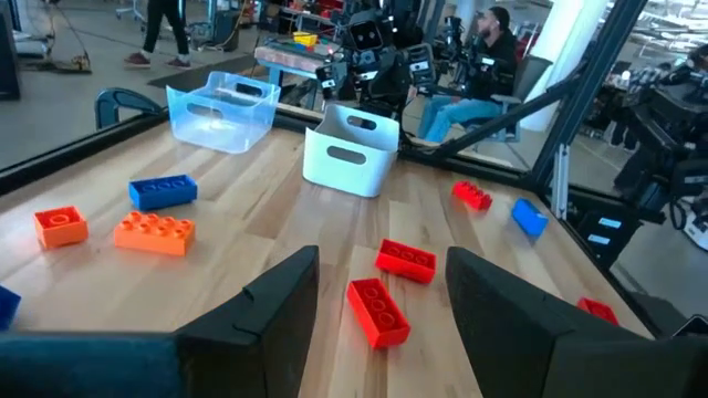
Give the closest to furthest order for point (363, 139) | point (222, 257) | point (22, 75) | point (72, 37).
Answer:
point (222, 257), point (363, 139), point (22, 75), point (72, 37)

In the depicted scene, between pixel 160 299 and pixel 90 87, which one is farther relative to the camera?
pixel 90 87

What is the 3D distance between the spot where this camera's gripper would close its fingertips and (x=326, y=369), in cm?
20.2

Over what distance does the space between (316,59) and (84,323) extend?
1.738 meters

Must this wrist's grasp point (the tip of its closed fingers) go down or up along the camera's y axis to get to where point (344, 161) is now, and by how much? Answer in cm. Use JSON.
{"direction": "up", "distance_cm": 7.8}

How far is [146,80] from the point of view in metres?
3.579

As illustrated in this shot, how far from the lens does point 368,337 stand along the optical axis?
0.306m

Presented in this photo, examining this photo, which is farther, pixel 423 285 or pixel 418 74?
pixel 418 74

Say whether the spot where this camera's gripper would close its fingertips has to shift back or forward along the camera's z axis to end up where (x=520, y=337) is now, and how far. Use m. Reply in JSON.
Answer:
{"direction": "back", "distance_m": 0.042}

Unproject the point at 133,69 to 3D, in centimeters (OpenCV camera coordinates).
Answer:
(-236.9, -141.6, 376.7)

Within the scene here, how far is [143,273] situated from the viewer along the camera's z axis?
0.315m

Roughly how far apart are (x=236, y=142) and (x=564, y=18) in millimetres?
3864

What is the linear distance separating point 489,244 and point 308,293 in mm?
467

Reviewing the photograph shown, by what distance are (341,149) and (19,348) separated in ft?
1.638

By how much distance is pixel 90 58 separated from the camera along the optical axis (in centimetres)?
371.8

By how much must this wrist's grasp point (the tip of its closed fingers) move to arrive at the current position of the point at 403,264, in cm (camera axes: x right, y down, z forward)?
(4.1, 4.9, 28.0)

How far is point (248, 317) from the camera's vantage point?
0.210 ft

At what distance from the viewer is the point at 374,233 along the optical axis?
0.463 m

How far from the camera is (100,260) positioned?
316 millimetres

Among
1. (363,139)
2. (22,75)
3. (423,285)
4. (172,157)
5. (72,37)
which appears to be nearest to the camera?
(423,285)

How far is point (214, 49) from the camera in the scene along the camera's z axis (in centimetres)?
517.9

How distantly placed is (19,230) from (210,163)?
0.240 metres

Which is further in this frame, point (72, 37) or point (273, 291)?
point (72, 37)

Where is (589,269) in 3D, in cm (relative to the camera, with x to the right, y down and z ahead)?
(33.6, 9.7, 51.3)

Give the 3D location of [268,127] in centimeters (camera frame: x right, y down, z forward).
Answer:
(-16.8, -14.3, 68.4)

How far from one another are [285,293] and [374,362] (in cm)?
24.6

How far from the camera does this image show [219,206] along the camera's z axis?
437 mm
